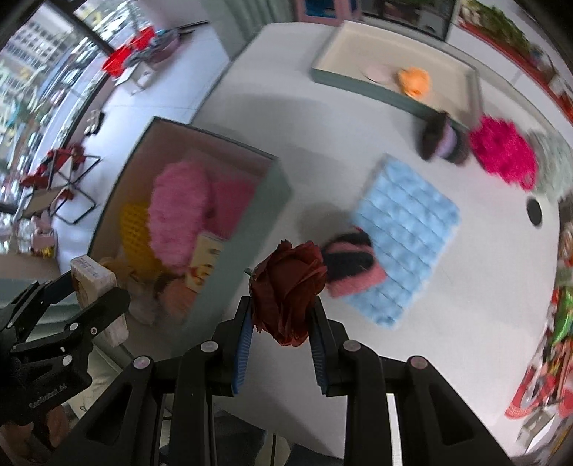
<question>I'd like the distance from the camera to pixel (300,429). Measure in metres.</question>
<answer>0.234m</answer>
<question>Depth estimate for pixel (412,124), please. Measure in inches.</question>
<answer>11.0in</answer>
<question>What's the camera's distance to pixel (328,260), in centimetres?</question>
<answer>23.0cm</answer>
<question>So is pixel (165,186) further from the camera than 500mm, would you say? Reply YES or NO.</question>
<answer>NO</answer>
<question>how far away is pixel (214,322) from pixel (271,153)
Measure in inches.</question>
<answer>9.3in</answer>
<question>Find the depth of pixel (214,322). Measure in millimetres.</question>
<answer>257mm</answer>
